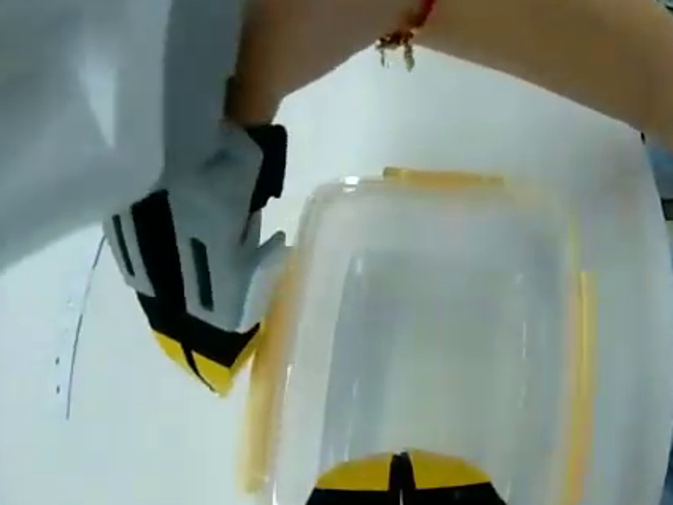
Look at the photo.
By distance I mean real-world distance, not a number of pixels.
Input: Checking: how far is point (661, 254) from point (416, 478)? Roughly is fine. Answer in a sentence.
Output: My estimate is 26 cm.
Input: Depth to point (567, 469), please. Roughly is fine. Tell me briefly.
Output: Somewhere near 14 cm.
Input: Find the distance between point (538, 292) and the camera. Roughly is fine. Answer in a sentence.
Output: Its depth is about 19 cm.
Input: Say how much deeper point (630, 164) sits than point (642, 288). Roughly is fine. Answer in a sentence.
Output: It's 4 cm farther away.
